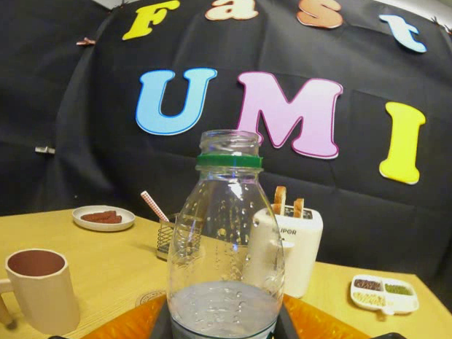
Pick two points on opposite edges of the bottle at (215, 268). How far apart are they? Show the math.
Actual size ≈ 5.4 cm
Opposite edges: (169, 268), (283, 268)
Apparent size = 283 - 169 = 114 px
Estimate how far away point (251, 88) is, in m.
0.710
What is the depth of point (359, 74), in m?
0.600
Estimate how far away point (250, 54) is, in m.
0.706
